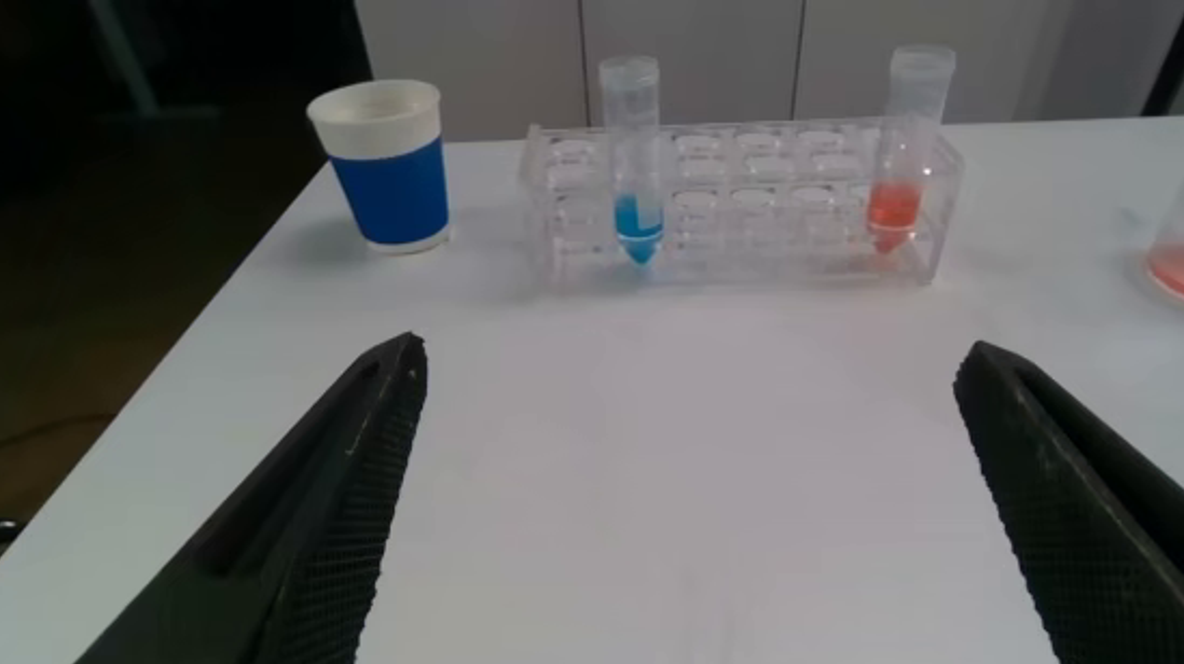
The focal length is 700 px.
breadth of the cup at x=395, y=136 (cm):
6.5
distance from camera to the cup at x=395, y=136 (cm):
40.8
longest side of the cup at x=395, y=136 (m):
0.108
